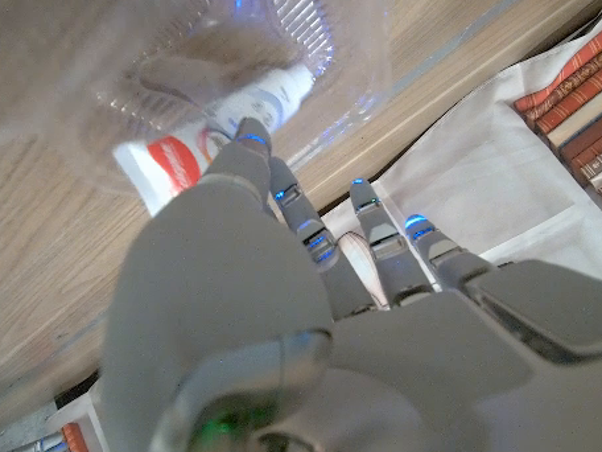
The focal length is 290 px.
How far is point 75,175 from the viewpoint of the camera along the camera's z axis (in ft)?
0.535

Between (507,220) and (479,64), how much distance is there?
0.186 metres

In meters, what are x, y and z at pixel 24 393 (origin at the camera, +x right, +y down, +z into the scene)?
(-0.532, 0.295, 0.526)

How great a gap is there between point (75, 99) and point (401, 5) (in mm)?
192

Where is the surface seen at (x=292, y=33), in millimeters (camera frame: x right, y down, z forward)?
(-5, -96, 163)

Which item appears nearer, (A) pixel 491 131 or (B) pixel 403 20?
(B) pixel 403 20

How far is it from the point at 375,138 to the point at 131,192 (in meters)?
0.276

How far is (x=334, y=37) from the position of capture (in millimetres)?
184

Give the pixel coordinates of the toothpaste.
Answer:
(210, 126)

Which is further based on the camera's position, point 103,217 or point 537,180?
point 537,180

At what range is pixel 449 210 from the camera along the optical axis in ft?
1.455

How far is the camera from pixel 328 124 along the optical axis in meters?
0.271

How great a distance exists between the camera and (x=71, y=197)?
0.176 metres

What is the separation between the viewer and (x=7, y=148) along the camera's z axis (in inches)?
5.09

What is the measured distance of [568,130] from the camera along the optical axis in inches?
15.91

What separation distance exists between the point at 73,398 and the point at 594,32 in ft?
3.977

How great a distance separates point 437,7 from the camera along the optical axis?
214 mm

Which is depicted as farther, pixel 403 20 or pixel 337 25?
pixel 403 20
